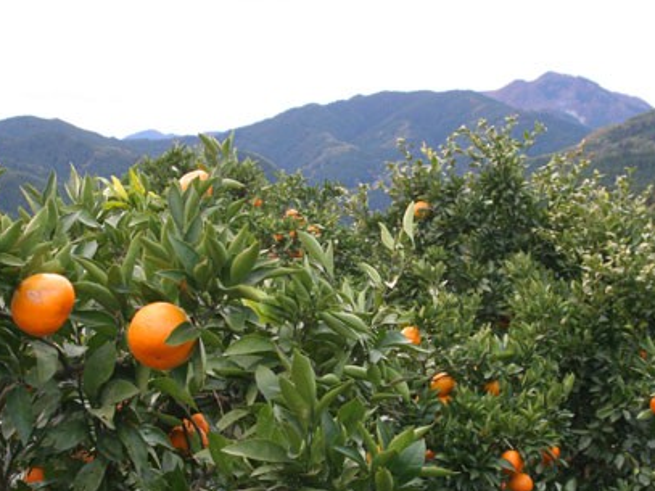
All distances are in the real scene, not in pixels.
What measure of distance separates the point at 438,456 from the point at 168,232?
1.59 meters

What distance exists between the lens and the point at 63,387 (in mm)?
1419

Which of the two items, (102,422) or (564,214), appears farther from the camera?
(564,214)

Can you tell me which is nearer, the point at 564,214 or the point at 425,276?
the point at 425,276

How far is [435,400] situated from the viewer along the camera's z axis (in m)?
2.66

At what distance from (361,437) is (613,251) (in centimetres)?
290

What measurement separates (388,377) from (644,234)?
9.36ft

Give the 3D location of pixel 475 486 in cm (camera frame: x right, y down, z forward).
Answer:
(57, 93, 259)

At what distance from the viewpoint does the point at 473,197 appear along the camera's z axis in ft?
16.0

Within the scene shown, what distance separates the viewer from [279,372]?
1610 mm

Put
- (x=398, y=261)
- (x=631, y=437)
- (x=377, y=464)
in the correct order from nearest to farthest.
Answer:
(x=377, y=464) → (x=398, y=261) → (x=631, y=437)

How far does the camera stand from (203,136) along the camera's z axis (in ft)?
7.49

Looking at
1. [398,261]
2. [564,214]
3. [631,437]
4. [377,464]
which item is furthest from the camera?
[564,214]

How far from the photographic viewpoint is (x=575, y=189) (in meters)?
5.11

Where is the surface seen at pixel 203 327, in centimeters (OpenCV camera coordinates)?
(-24, 16, 136)

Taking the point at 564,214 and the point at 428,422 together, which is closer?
the point at 428,422

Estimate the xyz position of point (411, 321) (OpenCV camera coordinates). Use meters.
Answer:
(0.38, 0.34, 3.07)

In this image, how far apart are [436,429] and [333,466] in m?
1.34

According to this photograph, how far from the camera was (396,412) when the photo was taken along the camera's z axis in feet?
8.26

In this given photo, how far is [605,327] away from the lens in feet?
12.6

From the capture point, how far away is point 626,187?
16.0 ft

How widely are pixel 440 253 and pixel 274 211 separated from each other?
7.98 ft

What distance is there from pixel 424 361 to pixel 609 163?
70502 millimetres
